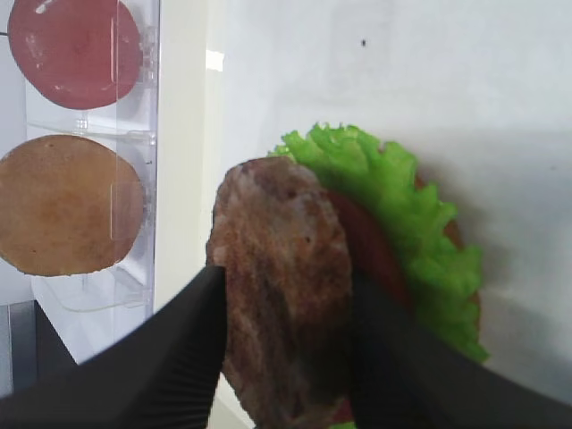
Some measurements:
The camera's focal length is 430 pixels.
which one closer to camera, pixel (433, 243) or pixel (83, 90)?
Answer: pixel (433, 243)
How far is pixel (44, 156) from me, looking through this camera? A rough figure will do.
Answer: 0.28m
I'd like the distance from the camera to pixel (410, 172). A rough figure will do.
Answer: 0.12m
Work out how far pixel (256, 240) is from the camera's viewpoint. A rough figure will do.
Answer: 0.12m
Is pixel (436, 43) in excess of 0.06m from the lens? (yes/no)
Answer: yes
How far is pixel (198, 313) from where the picture was taken? A rough figure will do.
Answer: 0.09m
Based on this photo, what's the distance between pixel (256, 240) and pixel (436, 43)? A rough figure will do.
Answer: 0.08m
Not the pixel distance, the real one: how far is pixel (83, 90) from pixel (410, 172)? A rough figure will do.
Answer: 0.24m
